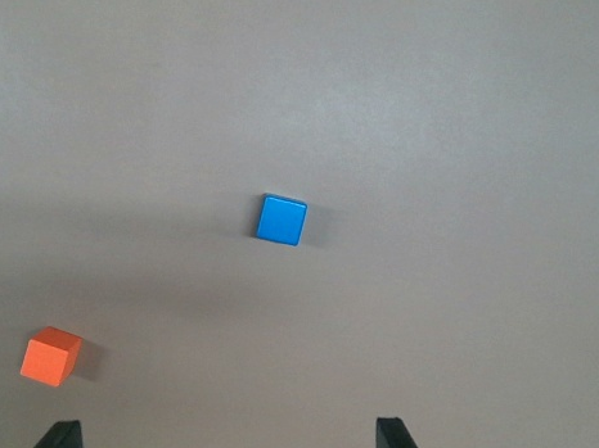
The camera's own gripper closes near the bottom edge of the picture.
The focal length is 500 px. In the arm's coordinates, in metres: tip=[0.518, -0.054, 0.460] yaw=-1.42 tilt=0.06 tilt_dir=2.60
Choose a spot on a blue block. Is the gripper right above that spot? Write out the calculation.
Blue block: at (283, 215)
Spot straight below the gripper: (263, 238)
Error right in the image ≈ 0.023 m
Error up in the image ≈ 0.028 m
Image right, in the arm's axes = (cos(yaw), sin(yaw)) = (cos(-1.42), sin(-1.42)) = (0.150, -0.989)
Image up, in the arm's axes = (-sin(yaw), cos(yaw)) = (0.989, 0.150)
Move = error right · image right + error up · image up = 0.023 · (0.150, -0.989) + 0.028 · (0.989, 0.150) = (0.031, -0.019) m
New position = tip + move = (0.518, -0.054) + (0.031, -0.019) = (0.549, -0.073) m
Length of the move = √(0.031² + (-0.019)²) = 0.036 m
Lined up (within 0.02 m)? 0.036 ≥ 0.02, so no
